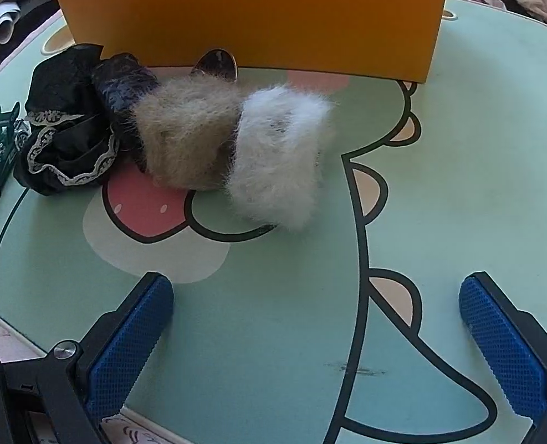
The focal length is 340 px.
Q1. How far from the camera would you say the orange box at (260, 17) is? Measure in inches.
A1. about 6.0 inches

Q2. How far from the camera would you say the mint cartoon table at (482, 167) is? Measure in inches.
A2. about 5.2 inches

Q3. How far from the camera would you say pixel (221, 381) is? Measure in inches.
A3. about 4.0 inches

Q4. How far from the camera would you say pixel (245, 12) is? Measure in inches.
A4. about 6.0 inches

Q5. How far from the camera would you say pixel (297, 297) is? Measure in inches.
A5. about 4.5 inches

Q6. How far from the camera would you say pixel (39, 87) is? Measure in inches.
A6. about 5.2 inches

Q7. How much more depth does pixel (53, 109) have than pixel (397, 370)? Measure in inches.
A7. about 1.4 inches

